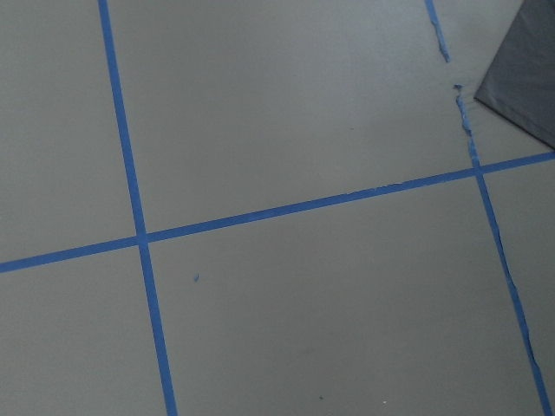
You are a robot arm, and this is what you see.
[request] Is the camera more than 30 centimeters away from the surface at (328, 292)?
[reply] Yes
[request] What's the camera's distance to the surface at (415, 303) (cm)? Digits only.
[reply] 46
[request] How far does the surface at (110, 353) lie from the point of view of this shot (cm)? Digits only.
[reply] 41
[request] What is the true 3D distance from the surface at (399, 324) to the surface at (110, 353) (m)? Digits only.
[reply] 0.31
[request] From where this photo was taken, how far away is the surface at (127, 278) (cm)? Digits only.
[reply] 43
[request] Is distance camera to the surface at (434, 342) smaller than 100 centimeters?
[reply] Yes
